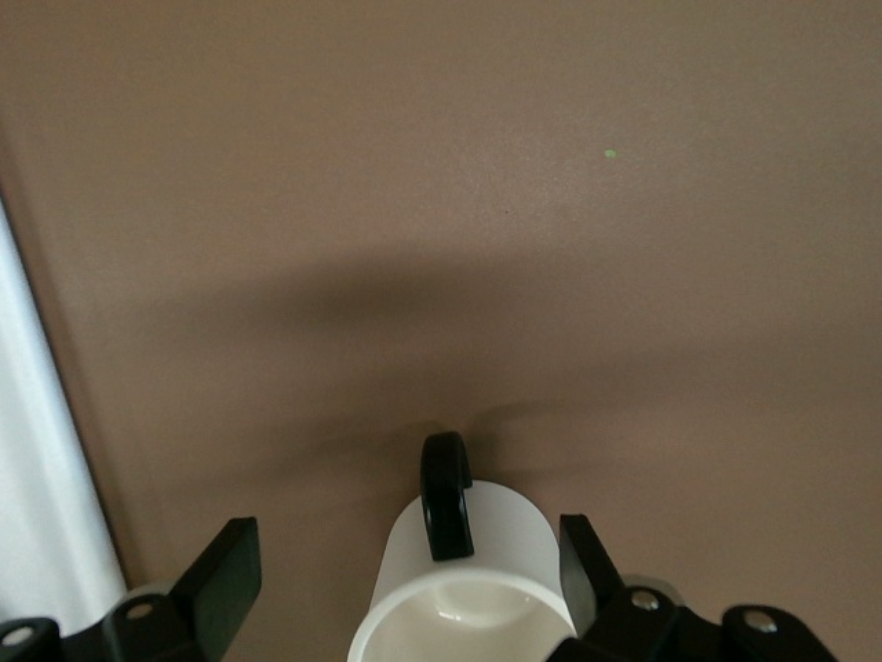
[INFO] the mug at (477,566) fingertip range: 0.046 m
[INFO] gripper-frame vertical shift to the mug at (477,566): down: 0.029 m
